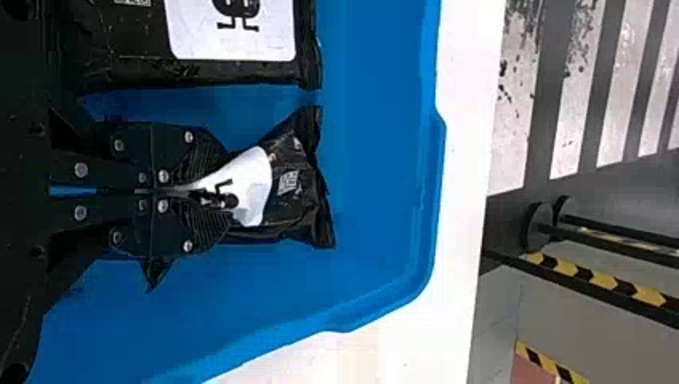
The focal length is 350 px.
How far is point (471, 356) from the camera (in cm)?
201.9
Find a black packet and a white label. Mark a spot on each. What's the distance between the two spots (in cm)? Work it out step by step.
Black packet: pixel (138, 44), depth ≈ 14.8 cm
White label: pixel (223, 29), depth ≈ 16.8 cm
Difference across the image ≈ 3.4 cm
Depth difference = 16.8 - 14.8 = 2.0 cm
Distance = √(difference across the image² + depth difference²) = √(3.4² + 2.0²) = 3.9 cm
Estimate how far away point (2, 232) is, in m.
0.084
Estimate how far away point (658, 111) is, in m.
3.203
